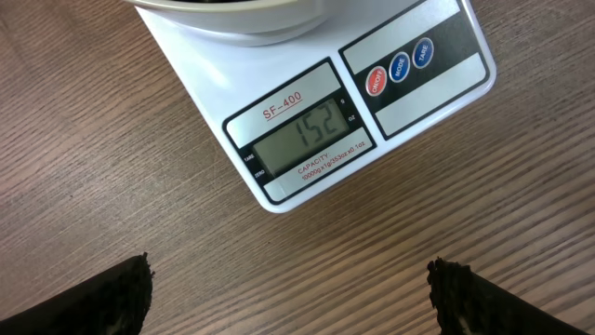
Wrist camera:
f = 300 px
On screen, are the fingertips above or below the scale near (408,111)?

below

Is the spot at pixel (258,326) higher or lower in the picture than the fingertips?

lower

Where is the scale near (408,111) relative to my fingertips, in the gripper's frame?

right 6.1 cm, up 2.7 cm and forward 9.2 cm

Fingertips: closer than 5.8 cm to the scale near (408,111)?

no

